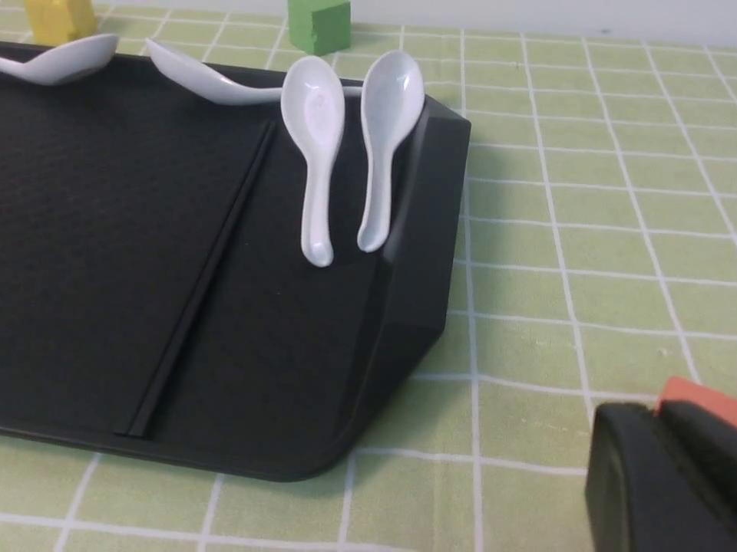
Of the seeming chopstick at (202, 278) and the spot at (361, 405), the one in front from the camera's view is the spot at (361, 405).
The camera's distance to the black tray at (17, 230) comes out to 13.5 inches.
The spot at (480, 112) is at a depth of 17.7 inches.
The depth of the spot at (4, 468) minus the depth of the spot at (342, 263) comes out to -3.4 inches.
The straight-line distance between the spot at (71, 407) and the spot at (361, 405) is 4.5 inches.
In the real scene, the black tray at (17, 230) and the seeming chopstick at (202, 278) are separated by 4.0 inches, point to point.
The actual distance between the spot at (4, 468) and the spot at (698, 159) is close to 15.4 inches.
